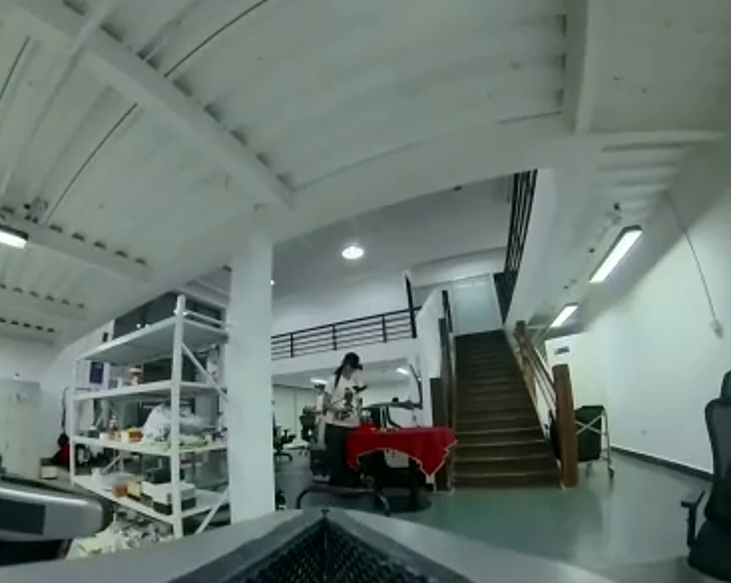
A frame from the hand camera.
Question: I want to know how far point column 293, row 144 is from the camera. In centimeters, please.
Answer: 191.3 cm.

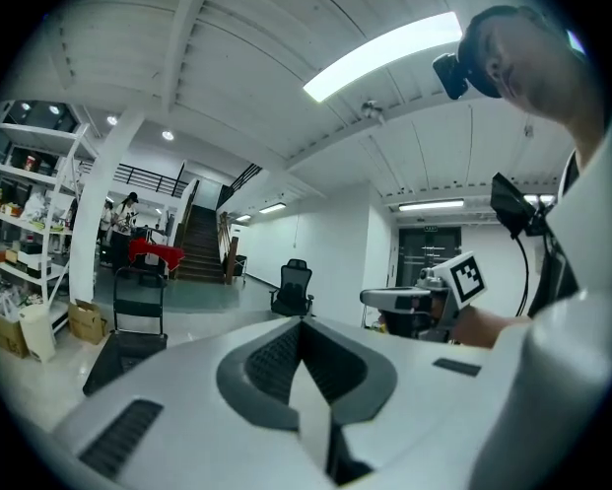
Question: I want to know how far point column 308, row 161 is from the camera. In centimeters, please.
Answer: 204.9 cm.

